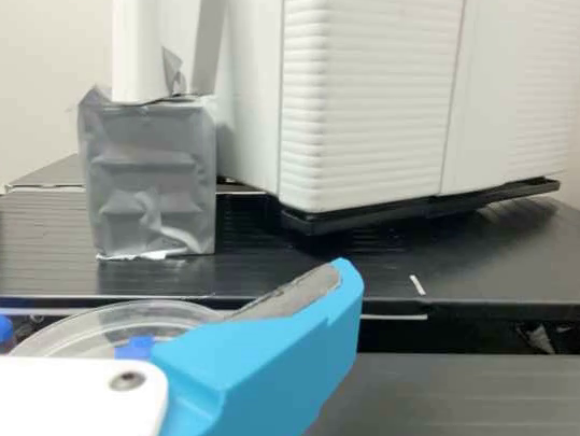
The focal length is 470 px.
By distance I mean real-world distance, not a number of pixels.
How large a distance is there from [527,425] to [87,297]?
0.24m

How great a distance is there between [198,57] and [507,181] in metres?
0.30

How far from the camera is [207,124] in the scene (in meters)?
0.32

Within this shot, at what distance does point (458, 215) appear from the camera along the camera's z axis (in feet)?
1.47

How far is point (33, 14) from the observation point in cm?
73.5

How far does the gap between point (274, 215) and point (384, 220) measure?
117 mm

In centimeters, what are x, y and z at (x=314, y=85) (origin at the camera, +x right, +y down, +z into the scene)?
(1.6, -8.5, 29.9)

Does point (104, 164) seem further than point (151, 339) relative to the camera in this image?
Yes

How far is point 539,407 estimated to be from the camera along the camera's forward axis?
0.630ft

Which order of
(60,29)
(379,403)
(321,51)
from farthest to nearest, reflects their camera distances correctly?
1. (60,29)
2. (321,51)
3. (379,403)

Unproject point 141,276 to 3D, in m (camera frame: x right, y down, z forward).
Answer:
(-0.102, 0.040, 0.320)

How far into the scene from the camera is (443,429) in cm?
17.9

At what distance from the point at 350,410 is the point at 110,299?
17.2cm

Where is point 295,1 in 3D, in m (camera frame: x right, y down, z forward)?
(0.003, -0.138, 0.298)

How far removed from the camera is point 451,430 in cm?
17.9

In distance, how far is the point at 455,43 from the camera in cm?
34.4

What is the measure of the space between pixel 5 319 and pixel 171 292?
3.86 inches

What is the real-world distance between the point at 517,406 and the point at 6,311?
283 mm

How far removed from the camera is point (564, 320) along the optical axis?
286 mm

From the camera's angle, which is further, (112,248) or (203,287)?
(112,248)

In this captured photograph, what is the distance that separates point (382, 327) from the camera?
292 mm

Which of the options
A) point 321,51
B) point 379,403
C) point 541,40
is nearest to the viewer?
point 379,403

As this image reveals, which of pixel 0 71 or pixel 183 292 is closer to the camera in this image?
pixel 183 292
